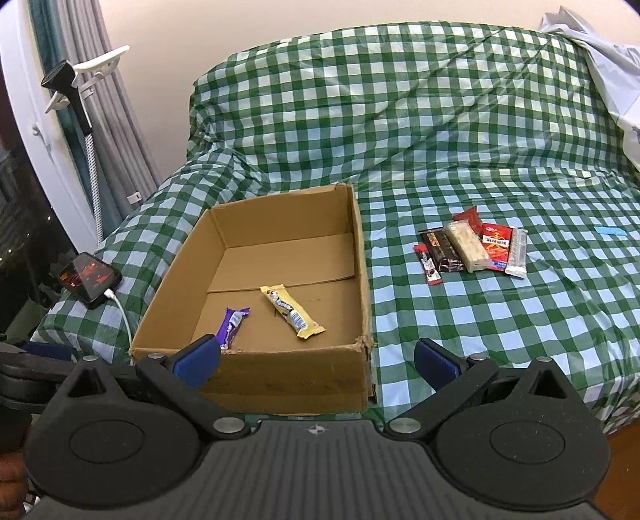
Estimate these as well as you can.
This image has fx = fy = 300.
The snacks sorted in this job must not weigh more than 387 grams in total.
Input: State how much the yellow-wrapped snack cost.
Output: The photo doesn't show what the yellow-wrapped snack cost.
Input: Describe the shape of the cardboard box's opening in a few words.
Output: Roughly rectangular
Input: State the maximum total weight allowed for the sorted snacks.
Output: The sorted snacks may weigh at most 387 grams in total.
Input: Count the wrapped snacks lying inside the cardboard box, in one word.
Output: Two
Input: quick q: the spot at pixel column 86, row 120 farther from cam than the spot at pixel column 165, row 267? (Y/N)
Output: Y.
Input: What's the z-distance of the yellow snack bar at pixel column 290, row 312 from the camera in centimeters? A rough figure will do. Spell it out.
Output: Forty centimetres.
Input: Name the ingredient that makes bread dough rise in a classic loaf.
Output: Yeast
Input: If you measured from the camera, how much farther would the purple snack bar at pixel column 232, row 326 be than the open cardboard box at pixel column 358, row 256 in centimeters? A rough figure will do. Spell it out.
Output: Six centimetres.
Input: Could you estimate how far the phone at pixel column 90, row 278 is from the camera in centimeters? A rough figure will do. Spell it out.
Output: Thirty-six centimetres.
